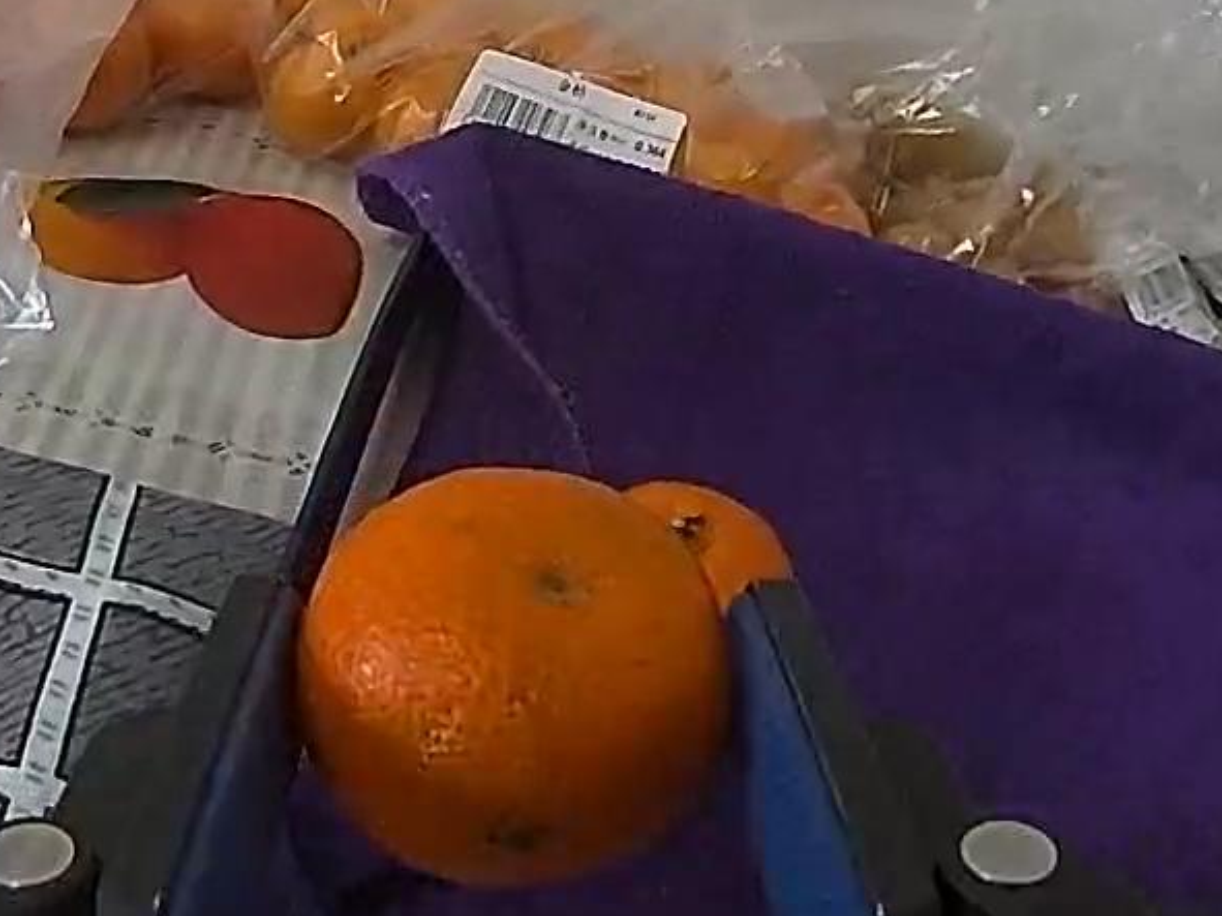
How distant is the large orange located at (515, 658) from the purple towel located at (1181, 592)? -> They're about 22.9 centimetres apart.
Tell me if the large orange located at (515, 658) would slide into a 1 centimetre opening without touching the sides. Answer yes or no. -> No
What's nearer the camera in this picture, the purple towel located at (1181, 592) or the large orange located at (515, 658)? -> The closer one is the large orange.
